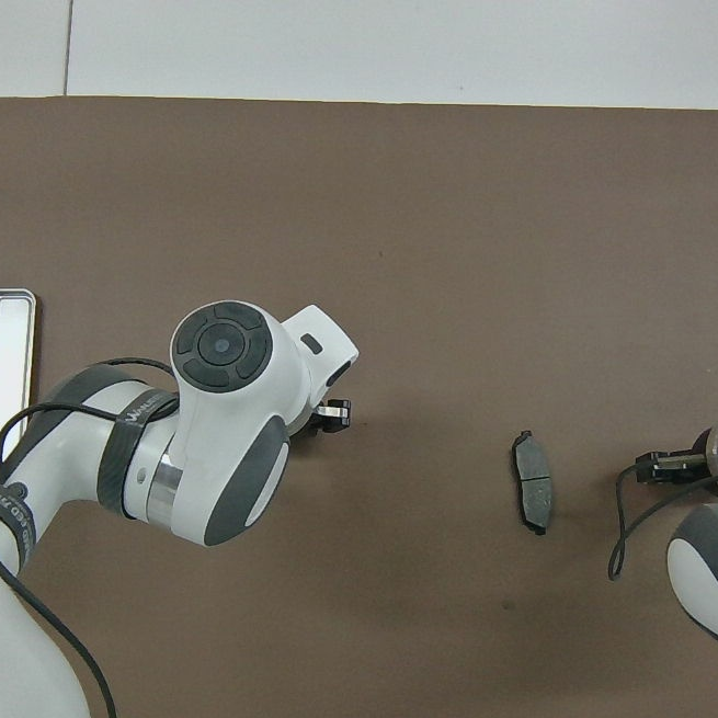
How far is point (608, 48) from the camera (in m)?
0.95
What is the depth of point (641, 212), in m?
0.92
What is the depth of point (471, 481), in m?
0.87
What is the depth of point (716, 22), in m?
0.96
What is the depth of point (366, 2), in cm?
96.1
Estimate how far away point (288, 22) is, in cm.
94.8
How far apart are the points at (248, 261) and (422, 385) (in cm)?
25.5
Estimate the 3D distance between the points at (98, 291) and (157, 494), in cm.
43.5
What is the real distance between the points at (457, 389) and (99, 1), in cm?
66.1
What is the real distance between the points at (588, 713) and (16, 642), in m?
0.64
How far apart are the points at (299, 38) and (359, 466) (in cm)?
54.2
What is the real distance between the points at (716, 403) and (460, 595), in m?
0.38
